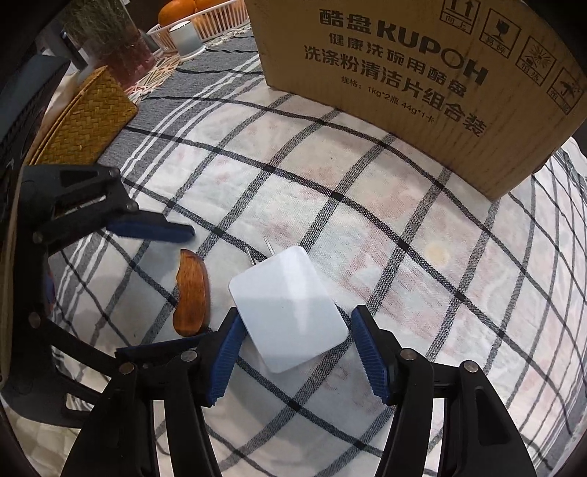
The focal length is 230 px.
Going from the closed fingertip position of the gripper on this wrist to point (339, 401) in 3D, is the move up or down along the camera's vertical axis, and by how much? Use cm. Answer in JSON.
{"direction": "down", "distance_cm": 5.1}

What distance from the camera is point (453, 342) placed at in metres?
0.110

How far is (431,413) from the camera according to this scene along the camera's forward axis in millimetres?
45

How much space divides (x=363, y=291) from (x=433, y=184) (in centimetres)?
9.5

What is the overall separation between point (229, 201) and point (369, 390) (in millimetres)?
153

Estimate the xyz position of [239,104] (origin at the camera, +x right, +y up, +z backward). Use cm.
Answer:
(-5.6, 14.2, -17.8)

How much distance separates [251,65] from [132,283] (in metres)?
0.269

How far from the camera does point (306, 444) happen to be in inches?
4.08

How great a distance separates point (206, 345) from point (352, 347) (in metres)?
0.079

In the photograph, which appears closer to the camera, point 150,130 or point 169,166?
point 169,166

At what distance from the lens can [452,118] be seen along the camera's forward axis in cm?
9.8

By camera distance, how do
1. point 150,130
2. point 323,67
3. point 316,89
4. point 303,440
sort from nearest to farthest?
point 303,440
point 323,67
point 316,89
point 150,130

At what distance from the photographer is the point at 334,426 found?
0.106 m

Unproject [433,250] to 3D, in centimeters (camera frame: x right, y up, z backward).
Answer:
(8.8, 0.1, -12.7)

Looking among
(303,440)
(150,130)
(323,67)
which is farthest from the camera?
(150,130)

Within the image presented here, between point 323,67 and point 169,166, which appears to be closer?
point 323,67

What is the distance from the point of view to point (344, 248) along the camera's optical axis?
0.133 m

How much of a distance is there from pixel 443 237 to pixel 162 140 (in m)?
0.263

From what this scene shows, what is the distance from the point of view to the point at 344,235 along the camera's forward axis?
0.135 m

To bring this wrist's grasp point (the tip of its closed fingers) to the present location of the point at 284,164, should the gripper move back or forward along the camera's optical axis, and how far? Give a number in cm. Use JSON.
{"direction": "forward", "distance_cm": 2.4}

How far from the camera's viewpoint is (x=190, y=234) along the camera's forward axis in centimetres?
13.3

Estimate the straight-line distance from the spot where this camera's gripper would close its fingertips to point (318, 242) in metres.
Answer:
0.045

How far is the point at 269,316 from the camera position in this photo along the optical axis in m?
0.106

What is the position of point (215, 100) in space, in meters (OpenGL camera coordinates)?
(-0.086, 0.160, -0.187)

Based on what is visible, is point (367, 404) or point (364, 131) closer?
point (367, 404)

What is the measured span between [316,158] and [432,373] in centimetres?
14.7

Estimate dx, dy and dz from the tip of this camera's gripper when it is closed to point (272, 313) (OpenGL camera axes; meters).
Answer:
(-0.013, 0.007, 0.023)
